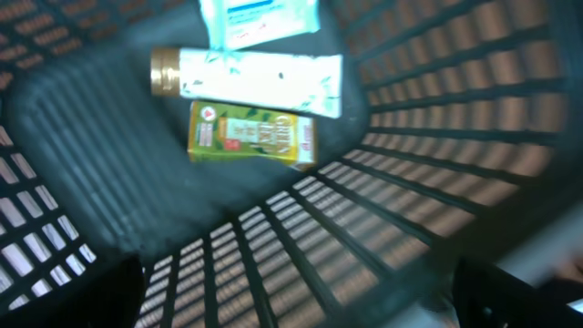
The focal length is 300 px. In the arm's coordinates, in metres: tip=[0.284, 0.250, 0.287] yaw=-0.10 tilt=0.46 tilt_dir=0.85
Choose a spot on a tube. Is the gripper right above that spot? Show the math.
Tube: pixel (260, 74)
Spot straight below the gripper: (229, 173)
Error right in the image ≈ 0.031 m
Error up in the image ≈ 0.112 m
Image right, in the arm's axes = (cos(yaw), sin(yaw)) = (cos(-0.10), sin(-0.10)) = (0.995, -0.100)
Image up, in the arm's axes = (-sin(yaw), cos(yaw)) = (0.100, 0.995)
Move = error right * image right + error up * image up = 0.031 * (0.995, -0.100) + 0.112 * (0.100, 0.995) = (0.042, 0.108) m
Goal = tip + move = (0.284, 0.250) + (0.042, 0.108) = (0.326, 0.358) m
Length of the move = sqrt(0.042^2 + 0.108^2) = 0.116 m
Lined up (within 0.02 m)? 0.116 >= 0.02, so no
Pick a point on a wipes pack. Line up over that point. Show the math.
Wipes pack: pixel (260, 18)
Spot straight below the gripper: (229, 173)
Error right in the image ≈ 0.030 m
Error up in the image ≈ 0.169 m
Image right, in the arm's axes = (cos(yaw), sin(yaw)) = (cos(-0.10), sin(-0.10)) = (0.995, -0.100)
Image up, in the arm's axes = (-sin(yaw), cos(yaw)) = (0.100, 0.995)
Move = error right * image right + error up * image up = 0.030 * (0.995, -0.100) + 0.169 * (0.100, 0.995) = (0.047, 0.165) m
Goal = tip + move = (0.284, 0.250) + (0.047, 0.165) = (0.331, 0.415) m
Length of the move = sqrt(0.047^2 + 0.165^2) = 0.172 m
Lined up before moving (within 0.02 m)? 0.172 >= 0.02, so no
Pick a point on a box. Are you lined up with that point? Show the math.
Box: pixel (250, 135)
Spot straight below the gripper: (229, 173)
Error right in the image ≈ 0.020 m
Error up in the image ≈ 0.045 m
Image right, in the arm's axes = (cos(yaw), sin(yaw)) = (cos(-0.10), sin(-0.10)) = (0.995, -0.100)
Image up, in the arm's axes = (-sin(yaw), cos(yaw)) = (0.100, 0.995)
Move = error right * image right + error up * image up = 0.020 * (0.995, -0.100) + 0.045 * (0.100, 0.995) = (0.024, 0.043) m
Goal = tip + move = (0.284, 0.250) + (0.024, 0.043) = (0.308, 0.293) m
Length of the move = sqrt(0.024^2 + 0.043^2) = 0.049 m
Lined up (within 0.02 m)? 0.049 >= 0.02, so no
